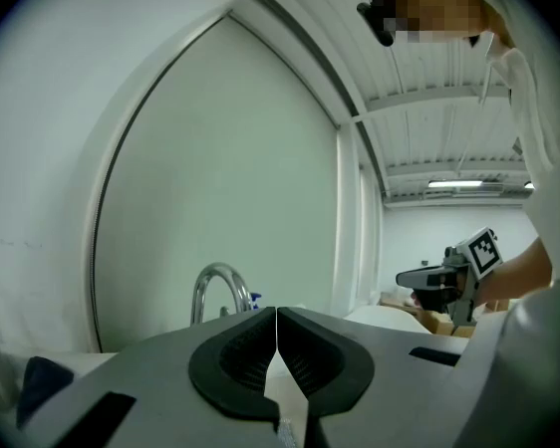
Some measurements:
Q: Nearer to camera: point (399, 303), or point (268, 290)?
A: Point (268, 290)
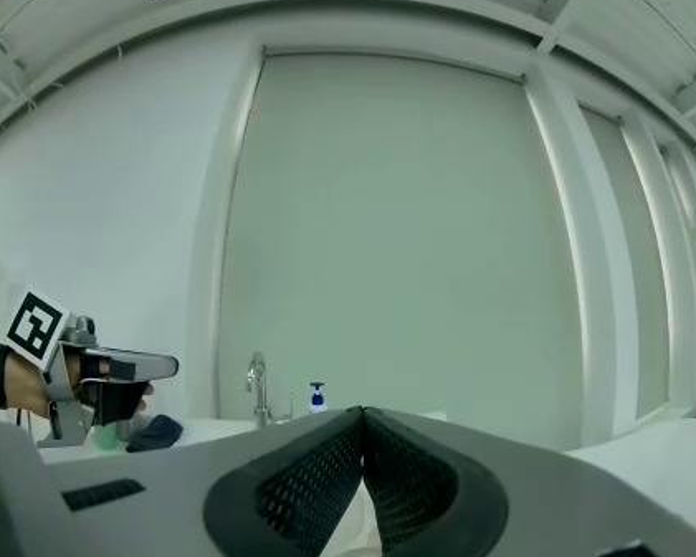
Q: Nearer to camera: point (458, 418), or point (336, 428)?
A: Point (336, 428)
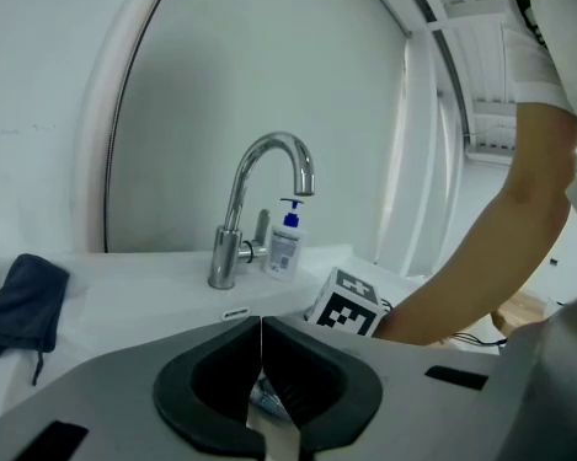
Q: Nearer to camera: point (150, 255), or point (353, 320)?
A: Point (353, 320)
